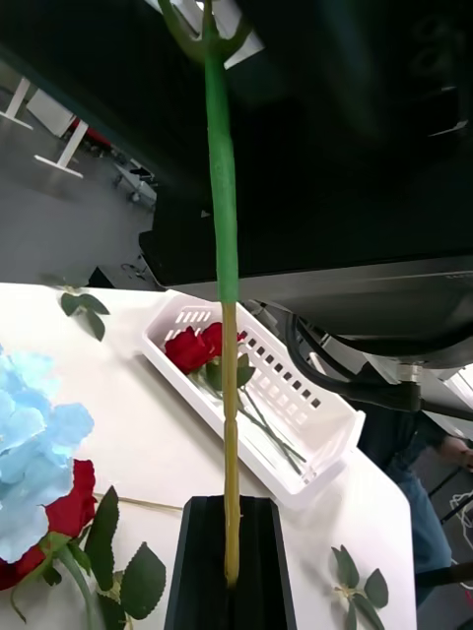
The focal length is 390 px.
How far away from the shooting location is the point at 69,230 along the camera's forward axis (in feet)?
10.134

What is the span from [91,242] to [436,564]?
301.0 cm

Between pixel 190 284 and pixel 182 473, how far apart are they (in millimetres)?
417

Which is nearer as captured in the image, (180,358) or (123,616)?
(123,616)

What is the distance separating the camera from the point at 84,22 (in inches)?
2.82

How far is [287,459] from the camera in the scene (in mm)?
643

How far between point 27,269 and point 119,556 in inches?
88.99

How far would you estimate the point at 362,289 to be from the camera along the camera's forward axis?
9.1 cm

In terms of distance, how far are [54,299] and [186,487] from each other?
35.3 centimetres

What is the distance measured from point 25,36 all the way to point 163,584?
33.3 cm

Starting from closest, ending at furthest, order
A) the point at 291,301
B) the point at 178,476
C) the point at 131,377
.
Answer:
the point at 291,301, the point at 178,476, the point at 131,377

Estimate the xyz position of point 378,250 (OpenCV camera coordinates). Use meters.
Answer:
(0.028, -0.012, 0.074)

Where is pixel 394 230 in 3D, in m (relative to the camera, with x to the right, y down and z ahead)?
(0.030, -0.016, 0.073)

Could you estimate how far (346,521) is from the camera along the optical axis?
61.5cm

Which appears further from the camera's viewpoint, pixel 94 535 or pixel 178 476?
pixel 178 476

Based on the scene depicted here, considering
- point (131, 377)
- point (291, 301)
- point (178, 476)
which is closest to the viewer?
point (291, 301)

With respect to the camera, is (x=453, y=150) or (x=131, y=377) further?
(x=131, y=377)

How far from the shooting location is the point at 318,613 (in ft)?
1.396

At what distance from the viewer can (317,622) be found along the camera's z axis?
1.361 ft

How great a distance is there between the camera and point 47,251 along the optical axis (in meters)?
2.590

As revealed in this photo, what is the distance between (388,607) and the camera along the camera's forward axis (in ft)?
1.669

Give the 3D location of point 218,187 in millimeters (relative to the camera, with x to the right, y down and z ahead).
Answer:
(-3, -25, 75)
